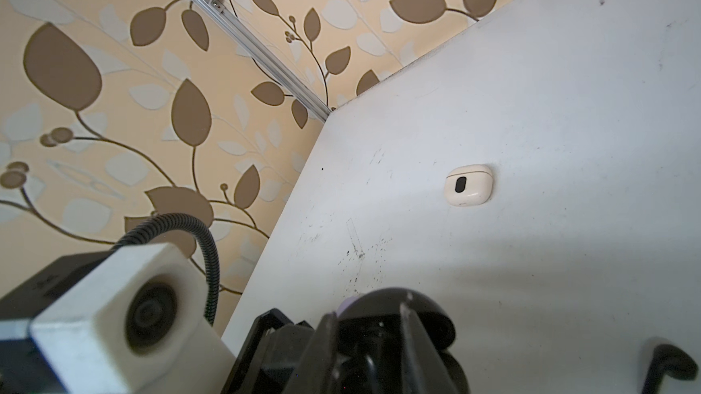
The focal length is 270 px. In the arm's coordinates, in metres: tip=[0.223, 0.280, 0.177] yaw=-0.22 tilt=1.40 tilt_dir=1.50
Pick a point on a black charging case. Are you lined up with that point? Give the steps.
Black charging case: at (394, 315)
Going straight down, the gripper lands at: (369, 329)
Gap right in the picture ≈ 0.009 m
Gap up in the picture ≈ 0.003 m
Picture right, in the arm's axes = (cos(yaw), sin(yaw)) = (cos(-0.22), sin(-0.22)) = (0.976, -0.218)
Picture up, in the arm's axes = (-sin(yaw), cos(yaw)) = (0.218, 0.976)
Move = gap right × picture right + gap up × picture up = 0.009 × (0.976, -0.218) + 0.003 × (0.218, 0.976) = (0.009, 0.001) m
New position = tip + move = (0.223, 0.280) + (0.009, 0.001) = (0.232, 0.281) m
Distance to move = √(0.009² + 0.001²) = 0.009 m
Lined up (within 0.02 m)? 0.009 < 0.02, so yes
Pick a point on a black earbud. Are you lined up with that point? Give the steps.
Black earbud: at (667, 370)
Going straight down, the gripper lands at: (369, 329)
Gap right in the picture ≈ 0.075 m
Gap up in the picture ≈ 0.008 m (as if seen from straight overhead; perspective puts the point's pixel below the landing spot)
Picture right, in the arm's axes = (cos(yaw), sin(yaw)) = (cos(-0.22), sin(-0.22)) = (0.976, -0.218)
Picture up, in the arm's axes = (-sin(yaw), cos(yaw)) = (0.218, 0.976)
Move = gap right × picture right + gap up × picture up = 0.075 × (0.976, -0.218) + 0.008 × (0.218, 0.976) = (0.075, -0.009) m
New position = tip + move = (0.223, 0.280) + (0.075, -0.009) = (0.298, 0.271) m
Distance to move = √(0.075² + (-0.009)²) = 0.076 m
Lined up (within 0.02 m)? 0.076 ≥ 0.02, so no
